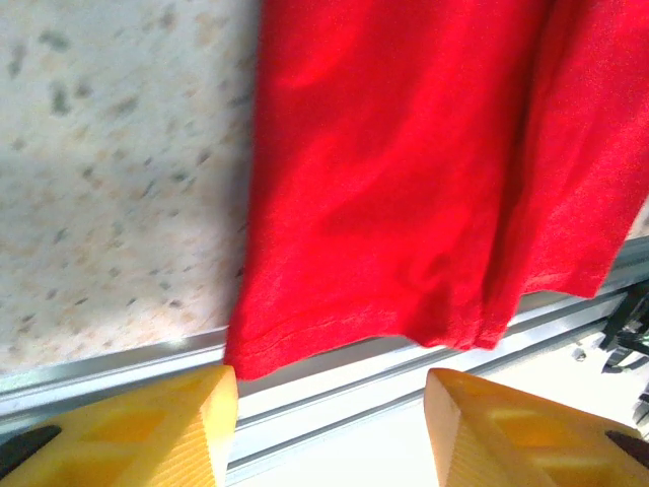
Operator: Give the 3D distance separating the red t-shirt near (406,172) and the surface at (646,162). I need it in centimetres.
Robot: 15.2
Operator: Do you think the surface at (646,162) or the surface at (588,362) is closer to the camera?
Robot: surface at (646,162)
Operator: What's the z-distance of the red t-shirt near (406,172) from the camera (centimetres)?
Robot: 11.8
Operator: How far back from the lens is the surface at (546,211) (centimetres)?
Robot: 13.7
